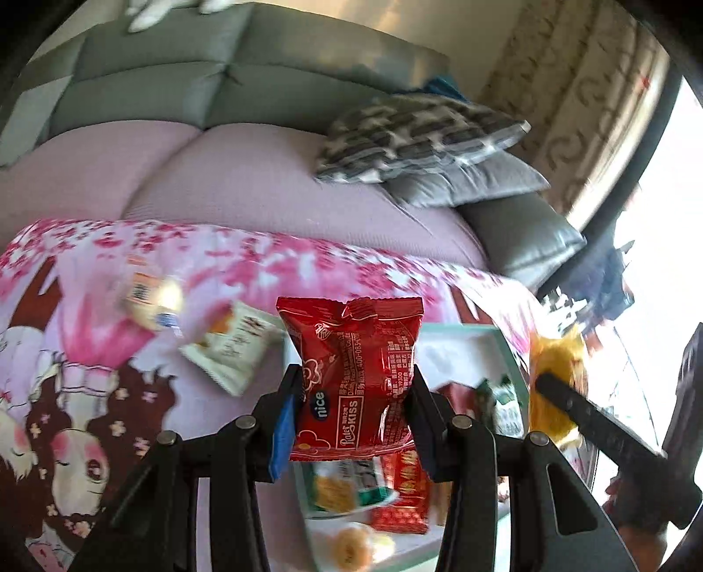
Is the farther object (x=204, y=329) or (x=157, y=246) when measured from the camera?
(x=157, y=246)

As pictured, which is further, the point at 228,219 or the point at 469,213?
the point at 469,213

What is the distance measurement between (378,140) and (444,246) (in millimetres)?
242

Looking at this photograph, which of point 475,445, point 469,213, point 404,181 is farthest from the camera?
point 469,213

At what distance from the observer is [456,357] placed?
315 mm

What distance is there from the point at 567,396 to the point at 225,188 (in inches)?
19.44

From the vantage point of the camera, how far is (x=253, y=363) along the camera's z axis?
21.9cm

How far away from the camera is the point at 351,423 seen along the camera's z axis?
9.9 centimetres

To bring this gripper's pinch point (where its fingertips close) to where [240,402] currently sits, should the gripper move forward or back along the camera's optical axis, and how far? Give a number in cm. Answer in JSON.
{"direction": "forward", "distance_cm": 7.2}

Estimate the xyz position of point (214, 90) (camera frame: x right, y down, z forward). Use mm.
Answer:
(-434, -676, 576)

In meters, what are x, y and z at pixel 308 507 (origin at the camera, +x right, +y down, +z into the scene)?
(-0.030, 0.146, 0.151)

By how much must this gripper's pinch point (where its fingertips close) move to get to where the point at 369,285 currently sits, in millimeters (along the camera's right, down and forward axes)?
(24, -57, 212)

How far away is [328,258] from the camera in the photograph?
34.9 centimetres

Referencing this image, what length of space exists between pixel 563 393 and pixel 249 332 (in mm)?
254

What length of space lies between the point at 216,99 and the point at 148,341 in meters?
0.823

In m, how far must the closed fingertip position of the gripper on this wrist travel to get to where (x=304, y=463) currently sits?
0.095

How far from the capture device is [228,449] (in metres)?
0.063

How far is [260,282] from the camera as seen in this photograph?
287 millimetres

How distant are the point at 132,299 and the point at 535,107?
131.6 cm

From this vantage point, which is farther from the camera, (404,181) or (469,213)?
(469,213)

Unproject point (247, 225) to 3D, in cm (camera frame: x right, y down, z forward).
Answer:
(-14.6, -11.0, 35.1)

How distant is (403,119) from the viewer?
425mm

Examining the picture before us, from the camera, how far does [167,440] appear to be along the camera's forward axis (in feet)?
0.206

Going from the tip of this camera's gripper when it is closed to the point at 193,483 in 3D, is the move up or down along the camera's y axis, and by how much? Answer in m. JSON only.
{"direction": "down", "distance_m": 0.022}

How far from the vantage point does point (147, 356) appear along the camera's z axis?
0.190m

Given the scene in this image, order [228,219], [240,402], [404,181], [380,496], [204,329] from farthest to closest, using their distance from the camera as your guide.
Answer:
[404,181] → [228,219] → [204,329] → [240,402] → [380,496]

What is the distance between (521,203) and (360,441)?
66.8 cm
